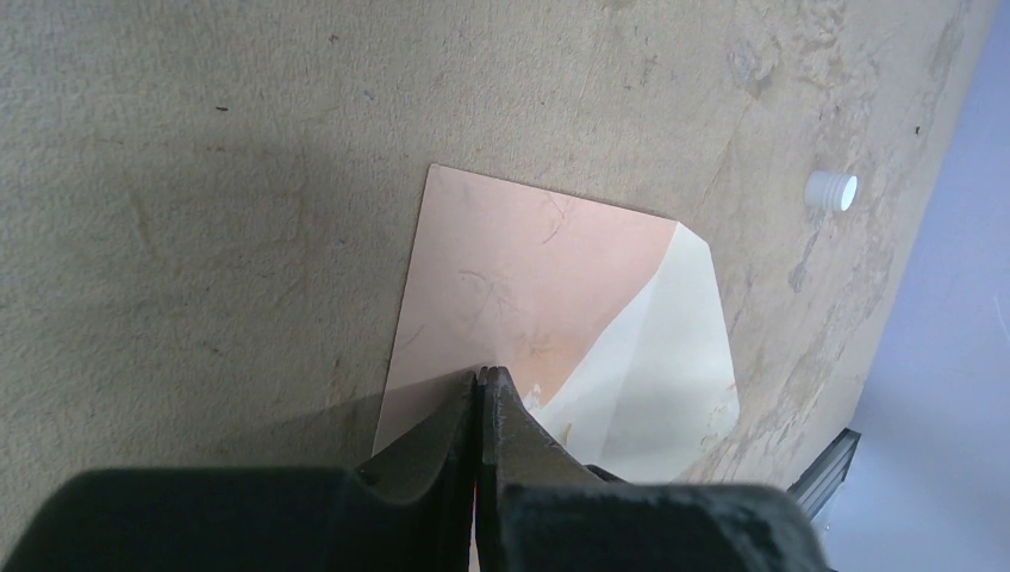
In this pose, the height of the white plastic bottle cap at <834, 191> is 2 cm.
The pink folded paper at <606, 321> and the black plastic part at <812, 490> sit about 54 cm from each other.
